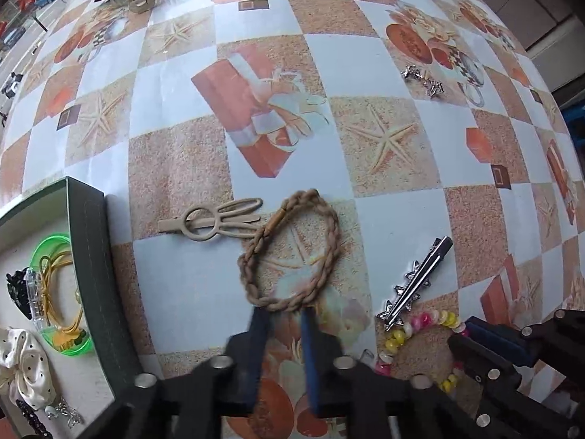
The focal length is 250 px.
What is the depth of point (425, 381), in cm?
6.8
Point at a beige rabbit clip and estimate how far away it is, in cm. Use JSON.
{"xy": [226, 216], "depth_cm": 12.6}
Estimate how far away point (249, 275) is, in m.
0.126
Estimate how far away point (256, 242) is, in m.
0.127
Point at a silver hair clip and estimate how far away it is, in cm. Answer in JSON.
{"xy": [417, 278], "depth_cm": 12.8}
